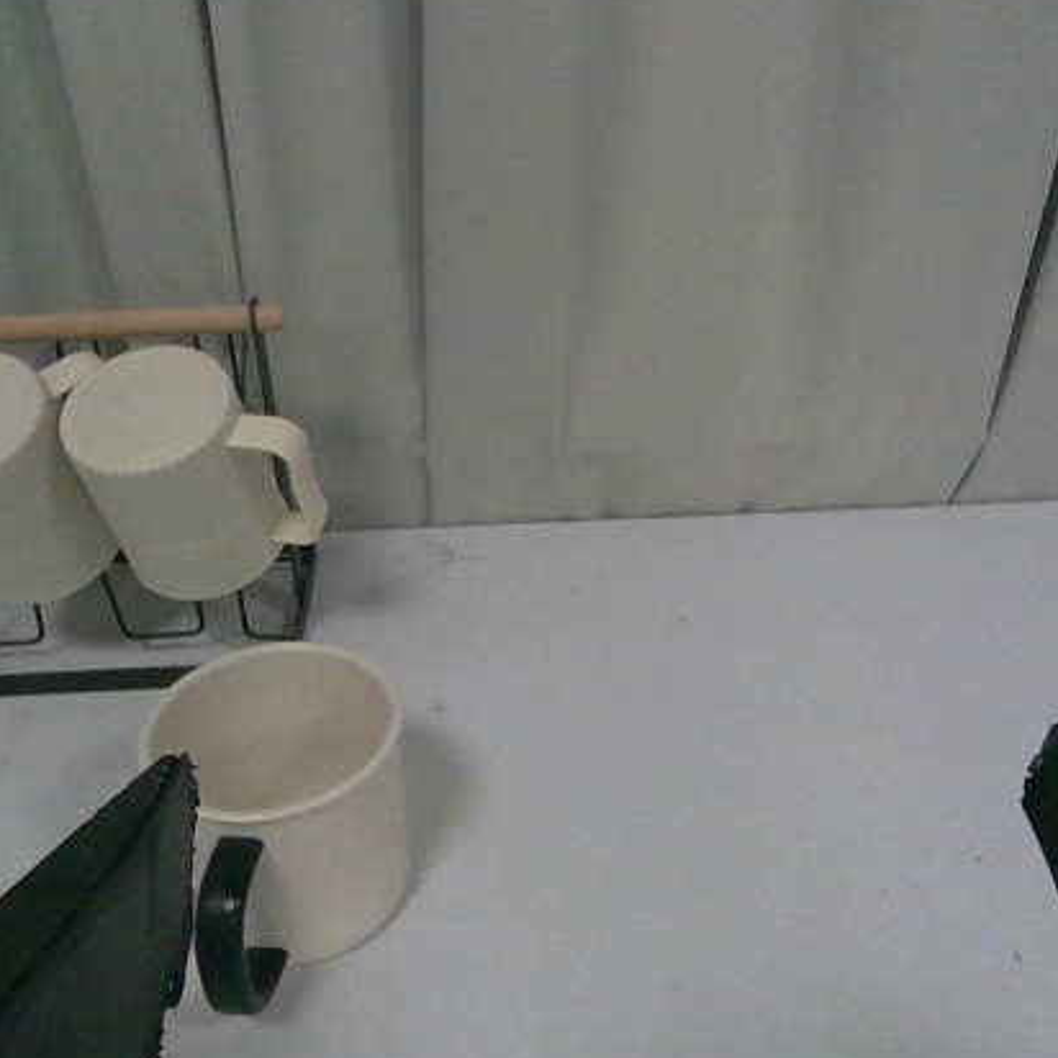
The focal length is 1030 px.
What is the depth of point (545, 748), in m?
0.48
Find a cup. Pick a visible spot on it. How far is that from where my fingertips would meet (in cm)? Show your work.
Where the fingertips would meet: at (569, 760), depth ≈ 10.0 cm
Cup: at (286, 725), depth ≈ 42.3 cm
Ahead = object depth - fingertip depth = 42.3 - 10.0 = 32.3 cm
Right of the fingertips ≈ -9.2 cm
Down from the fingertips ≈ 5.8 cm
Distance = √(ahead² + right² + down²) = √(32.3² + (-9.2)² + 5.8²) = 34.1 cm
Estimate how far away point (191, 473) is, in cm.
43.1
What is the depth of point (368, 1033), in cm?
35.7
